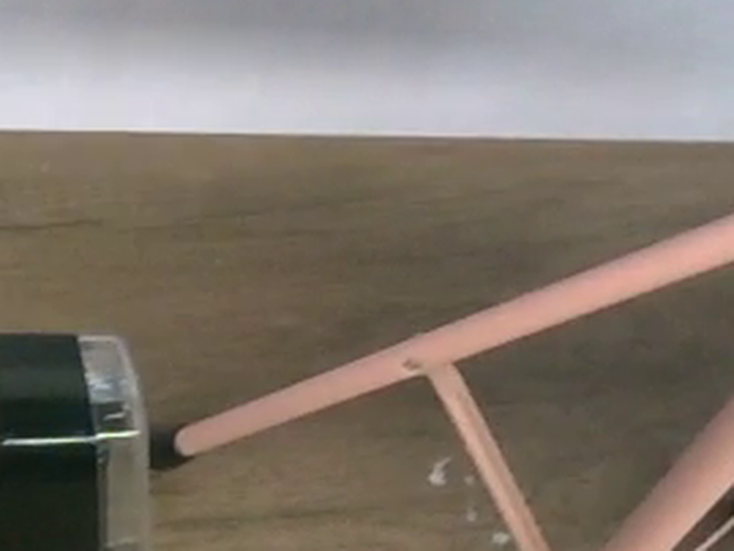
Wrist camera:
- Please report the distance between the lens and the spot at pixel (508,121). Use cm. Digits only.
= 82.0
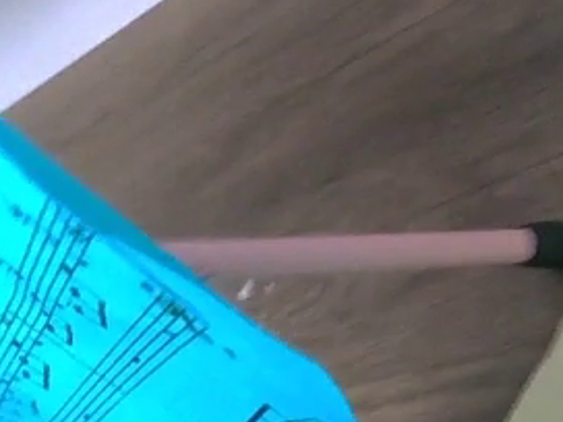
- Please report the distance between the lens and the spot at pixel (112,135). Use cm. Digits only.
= 60.8
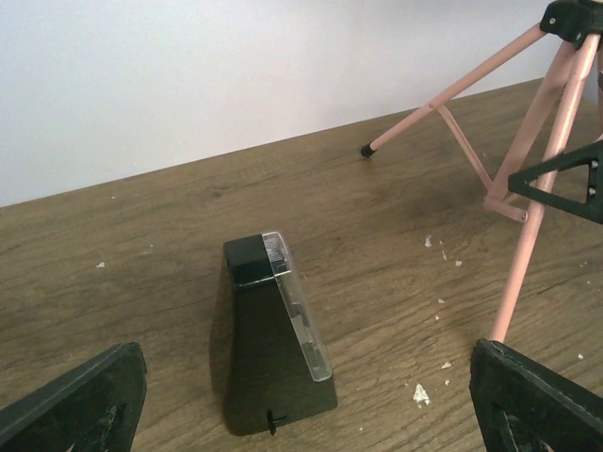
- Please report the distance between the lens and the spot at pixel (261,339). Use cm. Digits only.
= 23.8
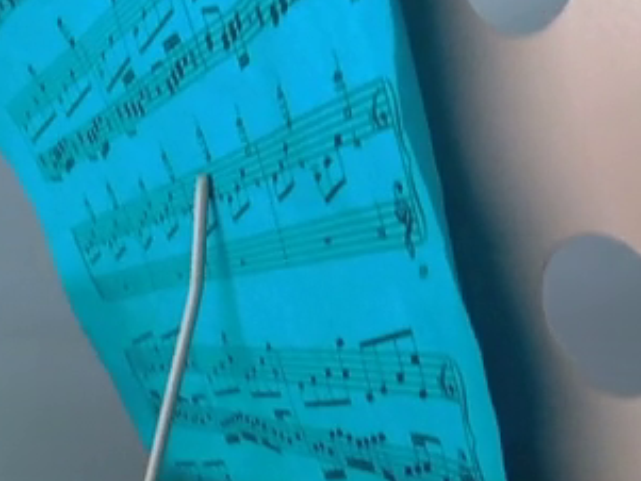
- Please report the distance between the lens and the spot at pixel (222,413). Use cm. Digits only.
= 20.4
